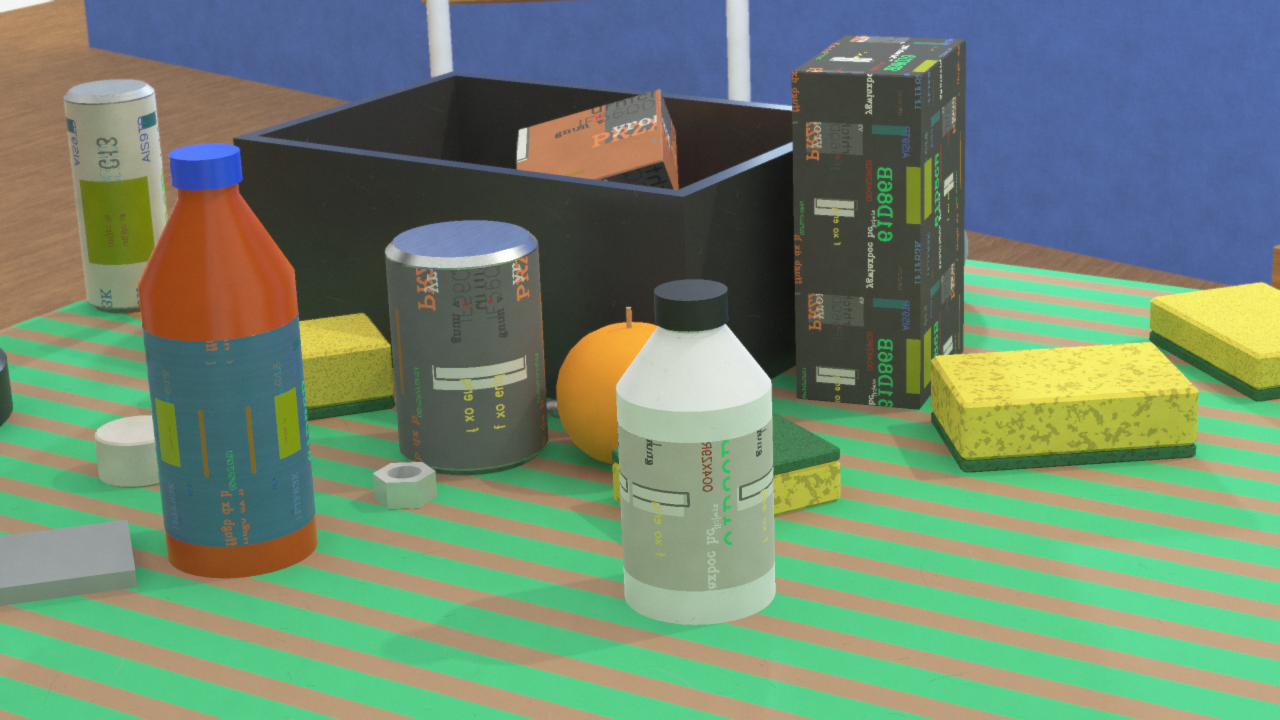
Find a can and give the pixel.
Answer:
(467, 346)

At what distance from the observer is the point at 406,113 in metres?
1.411

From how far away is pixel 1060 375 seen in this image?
3.695 ft

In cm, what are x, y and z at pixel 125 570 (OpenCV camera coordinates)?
(-22.4, 9.2, 100.9)

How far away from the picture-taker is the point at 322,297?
4.259ft

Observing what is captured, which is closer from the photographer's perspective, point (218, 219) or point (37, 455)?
point (218, 219)

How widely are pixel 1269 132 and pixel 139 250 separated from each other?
270.3cm

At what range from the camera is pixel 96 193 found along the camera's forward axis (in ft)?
4.508

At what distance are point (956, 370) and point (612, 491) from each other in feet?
0.598

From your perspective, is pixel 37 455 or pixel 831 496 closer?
pixel 831 496

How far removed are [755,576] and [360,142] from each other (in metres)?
0.520

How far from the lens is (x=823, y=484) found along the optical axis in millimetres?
1068

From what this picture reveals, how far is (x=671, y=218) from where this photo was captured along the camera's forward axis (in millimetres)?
1149

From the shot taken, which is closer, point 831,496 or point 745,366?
point 745,366

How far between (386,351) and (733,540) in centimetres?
32.2

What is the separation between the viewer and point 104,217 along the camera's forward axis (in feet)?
4.521

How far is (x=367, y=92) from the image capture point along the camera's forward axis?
544.5cm

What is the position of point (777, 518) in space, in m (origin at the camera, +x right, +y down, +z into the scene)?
(0.063, 0.072, 1.060)
